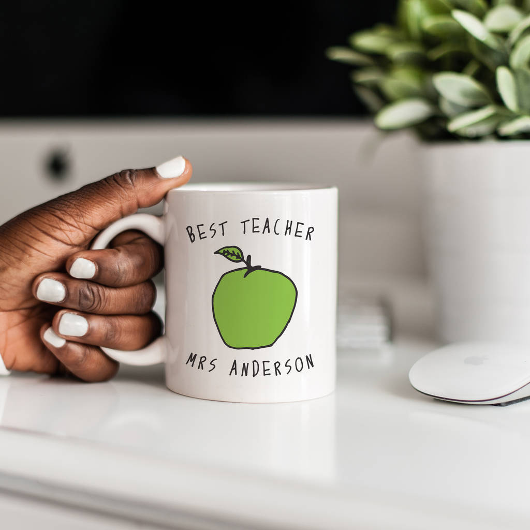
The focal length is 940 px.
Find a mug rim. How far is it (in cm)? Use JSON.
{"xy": [249, 188], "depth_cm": 47.5}
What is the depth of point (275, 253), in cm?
40.8
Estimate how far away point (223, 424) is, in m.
0.389
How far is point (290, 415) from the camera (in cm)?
40.0
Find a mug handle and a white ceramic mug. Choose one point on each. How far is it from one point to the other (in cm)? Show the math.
Mug handle: pixel (159, 237), depth ~ 43.3 cm
White ceramic mug: pixel (245, 291), depth ~ 40.8 cm
Offset in the image plane ~ 4.7 cm
Depth offset = 43.3 - 40.8 = 2.5 cm
Total distance = sqrt(offset in the image plane**2 + depth offset**2) = sqrt(4.7**2 + 2.5**2) = 5.3 cm
